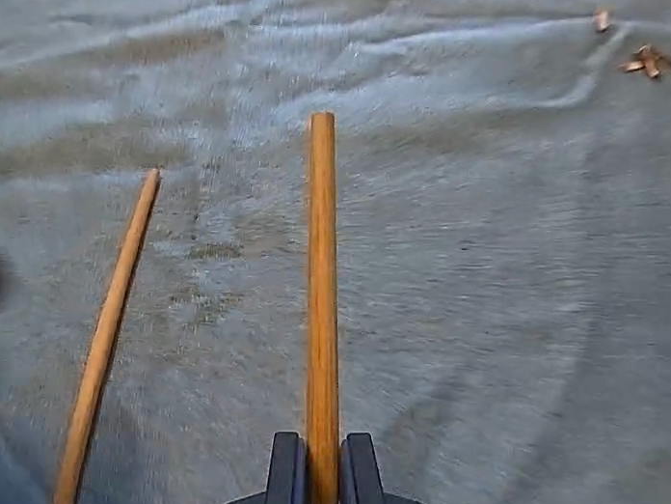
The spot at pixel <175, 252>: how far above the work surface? ~0 mm
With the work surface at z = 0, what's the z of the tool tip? ~67 mm
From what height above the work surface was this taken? ~198 mm
